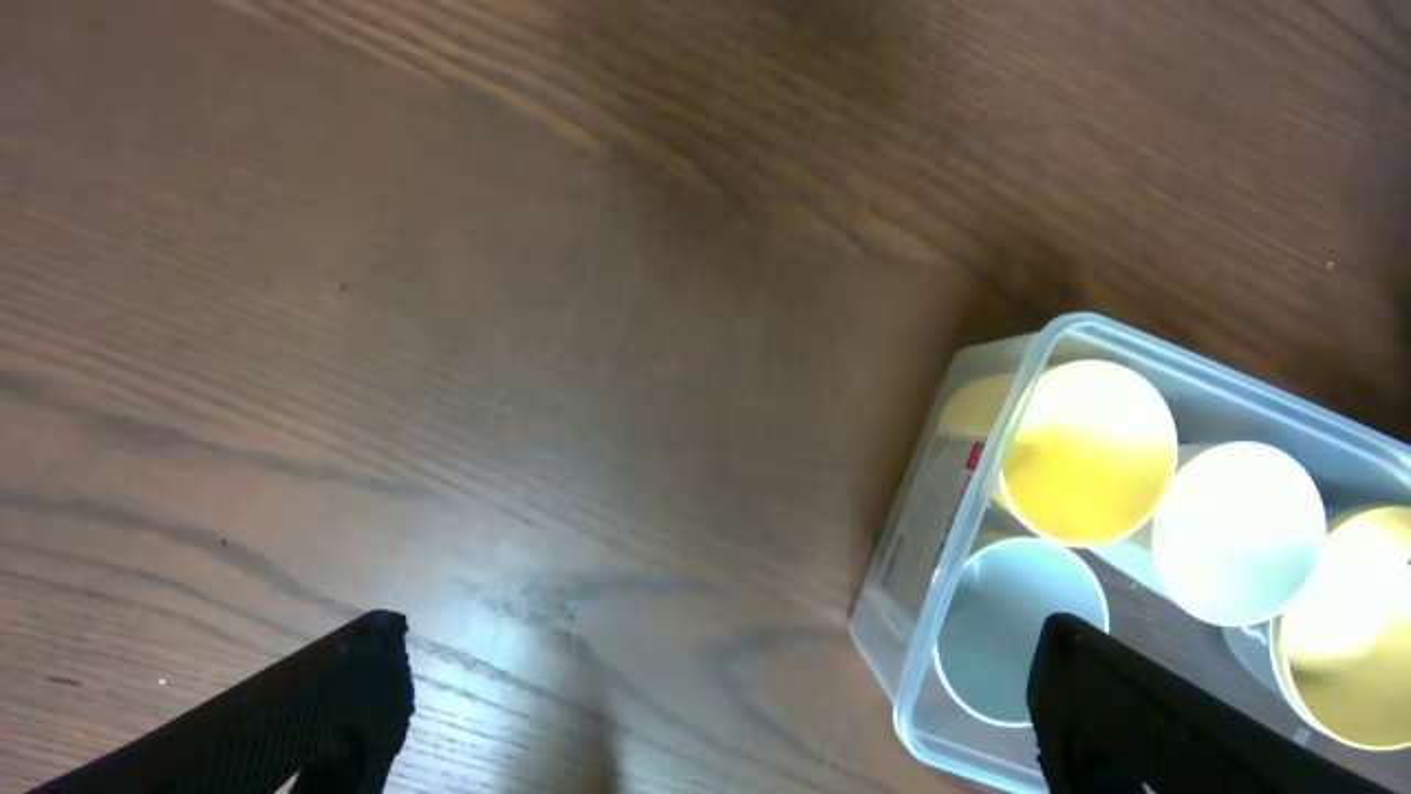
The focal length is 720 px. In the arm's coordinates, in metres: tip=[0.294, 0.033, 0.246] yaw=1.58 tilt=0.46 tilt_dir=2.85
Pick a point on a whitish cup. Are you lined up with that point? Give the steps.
Whitish cup: pixel (1026, 581)
Where the gripper would land: (632, 454)
Offset right in the picture ≈ 0.159 m
Offset up in the picture ≈ -0.045 m
Picture right, in the arm's axes = (cos(yaw), sin(yaw)) = (cos(1.58), sin(1.58)) = (-0.009, 1.000)
Picture up, in the arm's axes = (-sin(yaw), cos(yaw)) = (-1.000, -0.009)
Move = offset right * picture right + offset up * picture up = 0.159 * (-0.009, 1.000) + (-0.045) * (-1.000, -0.009) = (0.044, 0.159) m
Goal = tip + move = (0.294, 0.033) + (0.044, 0.159) = (0.338, 0.192) m
Distance to move = sqrt(0.044^2 + 0.159^2) = 0.165 m
Lined up (within 0.02 m)? 0.165 >= 0.02, so no
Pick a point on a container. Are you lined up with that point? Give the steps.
Container: pixel (1226, 406)
Where the gripper would land: (632, 454)
Offset right in the picture ≈ 0.253 m
Offset up in the picture ≈ 0.028 m
Picture right, in the arm's axes = (cos(yaw), sin(yaw)) = (cos(1.58), sin(1.58)) = (-0.009, 1.000)
Picture up, in the arm's axes = (-sin(yaw), cos(yaw)) = (-1.000, -0.009)
Move = offset right * picture right + offset up * picture up = 0.253 * (-0.009, 1.000) + 0.028 * (-1.000, -0.009) = (-0.030, 0.253) m
Goal = tip + move = (0.294, 0.033) + (-0.030, 0.253) = (0.264, 0.286) m
Distance to move = sqrt((-0.030)^2 + 0.253^2) = 0.255 m
Lined up (within 0.02 m)? 0.255 >= 0.02, so no
